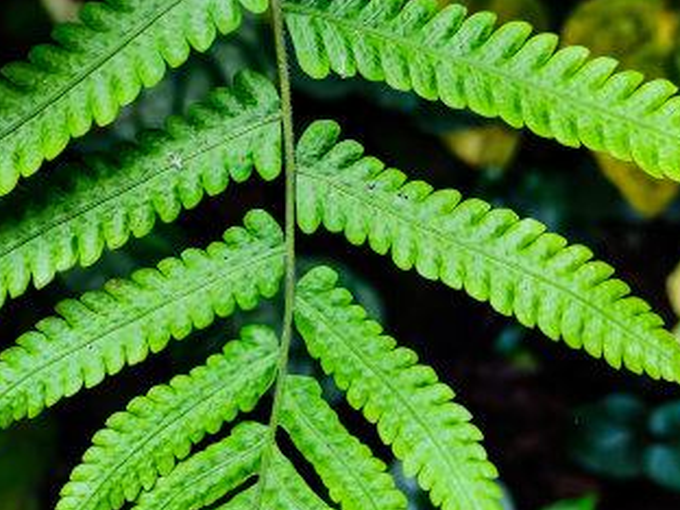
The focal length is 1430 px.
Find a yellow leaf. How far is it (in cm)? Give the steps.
Pixel: (637, 186)
Endpoints: (596, 158), (668, 203)
Apparent size = √((668 − 596)² + (203 − 158)²) = 85 px
True size ≈ 2.1 cm
Distance = focal length × true size ÷ apparent size = 1430 × 2.1 ÷ 85 = 35.3 cm
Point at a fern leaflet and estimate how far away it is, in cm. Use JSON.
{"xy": [487, 258], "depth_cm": 27.5}
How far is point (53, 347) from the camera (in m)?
0.278
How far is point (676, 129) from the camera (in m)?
0.266
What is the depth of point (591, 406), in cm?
43.2
